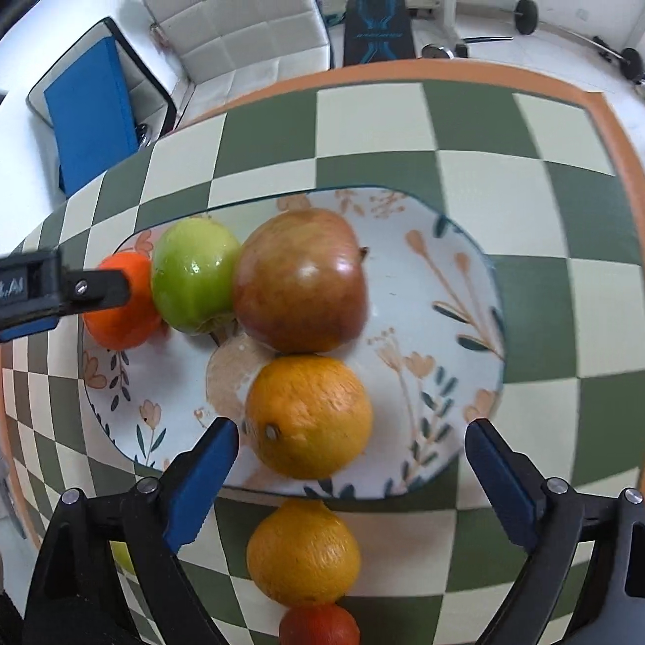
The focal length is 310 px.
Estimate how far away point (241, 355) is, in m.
0.168
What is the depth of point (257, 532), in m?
0.130
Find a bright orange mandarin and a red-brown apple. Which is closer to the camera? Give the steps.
Bright orange mandarin: at (123, 313), depth ≈ 13.6 cm
Red-brown apple: at (300, 280), depth ≈ 10.8 cm
Comparison: 10.8 < 13.6
Closer to the camera: red-brown apple
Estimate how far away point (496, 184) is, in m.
0.162
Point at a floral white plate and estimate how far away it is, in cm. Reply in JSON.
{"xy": [451, 297], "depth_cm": 14.8}
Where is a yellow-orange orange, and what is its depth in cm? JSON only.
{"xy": [308, 416], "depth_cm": 10.7}
